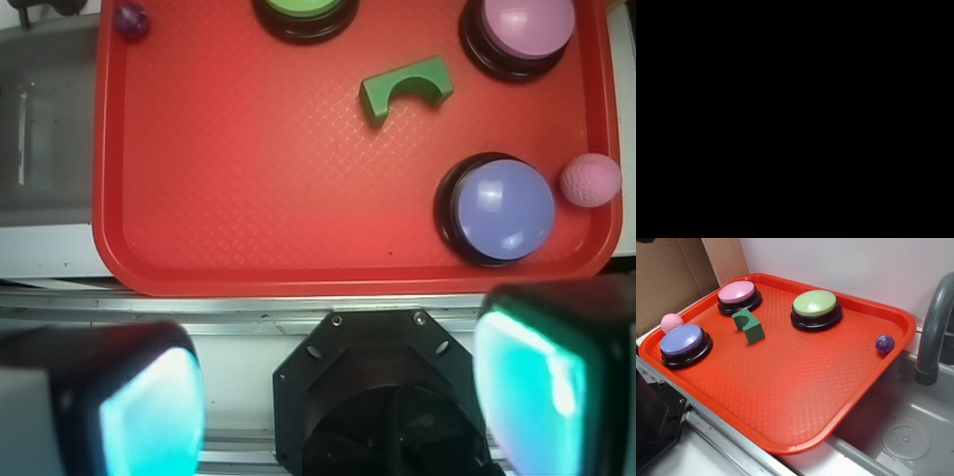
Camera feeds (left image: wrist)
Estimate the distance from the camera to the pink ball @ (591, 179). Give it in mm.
The photo places the pink ball @ (591, 179) at a depth of 262 mm.
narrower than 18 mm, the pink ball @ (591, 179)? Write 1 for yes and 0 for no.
0
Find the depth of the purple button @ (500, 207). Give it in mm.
The z-distance from the camera to the purple button @ (500, 207) is 250 mm.
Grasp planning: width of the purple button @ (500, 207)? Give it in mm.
To fit around the purple button @ (500, 207), the fingers should spread 71 mm.
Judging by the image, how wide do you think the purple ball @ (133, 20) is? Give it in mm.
The real width of the purple ball @ (133, 20) is roughly 27 mm.
